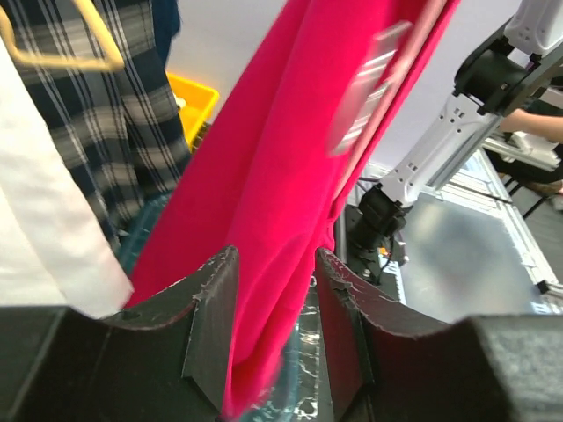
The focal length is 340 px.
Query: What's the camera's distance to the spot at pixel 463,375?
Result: 40 mm.
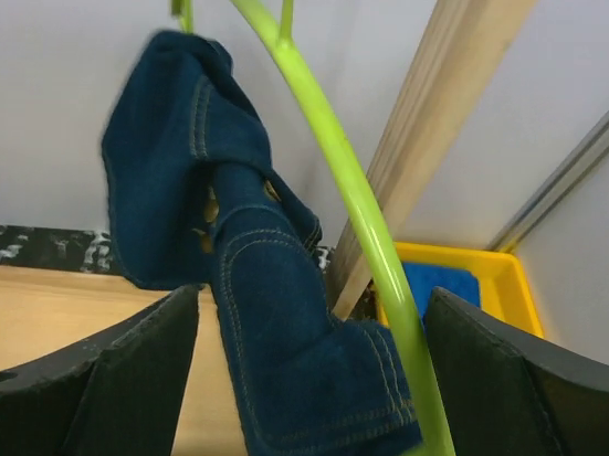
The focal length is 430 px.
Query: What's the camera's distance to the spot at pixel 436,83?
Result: 181 mm.
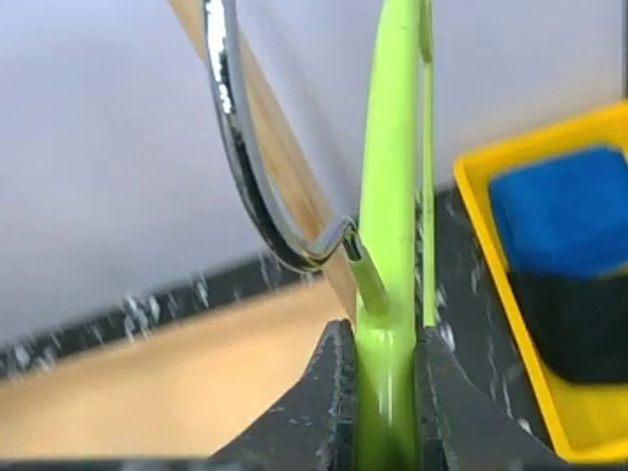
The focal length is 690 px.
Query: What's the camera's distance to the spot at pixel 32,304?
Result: 871 mm.
